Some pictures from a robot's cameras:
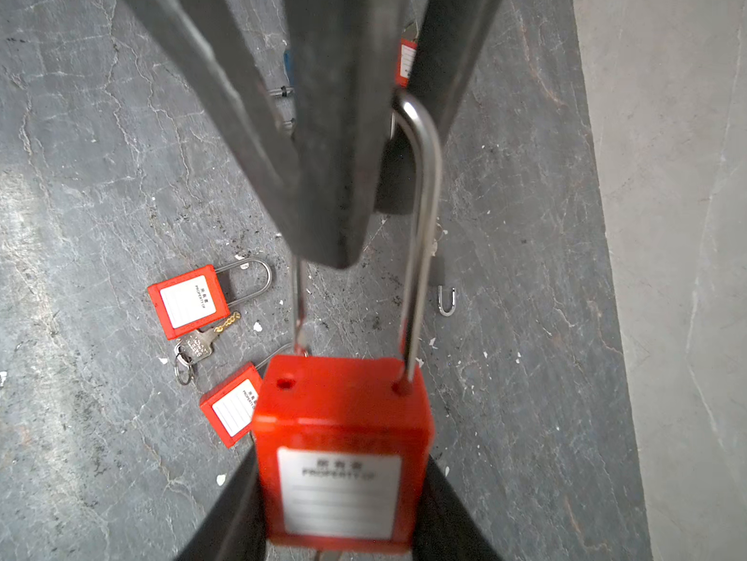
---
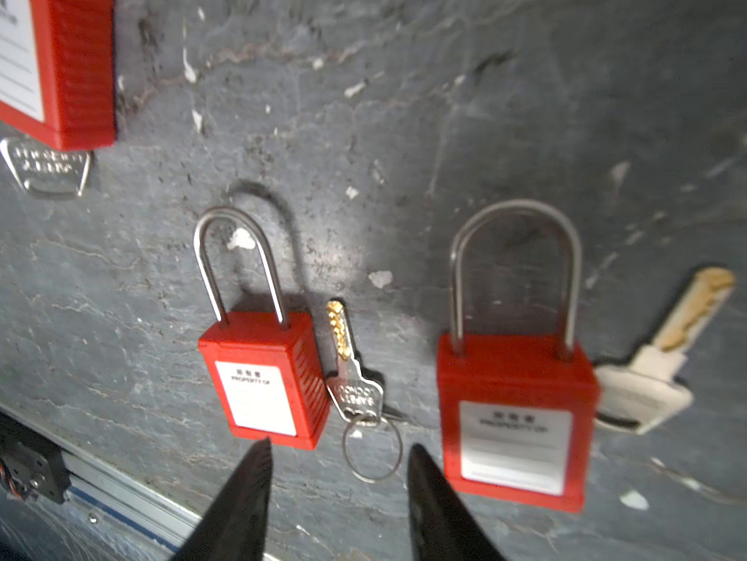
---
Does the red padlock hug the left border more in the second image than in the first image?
no
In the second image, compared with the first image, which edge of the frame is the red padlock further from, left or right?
left
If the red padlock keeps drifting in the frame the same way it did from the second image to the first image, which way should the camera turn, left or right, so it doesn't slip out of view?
left
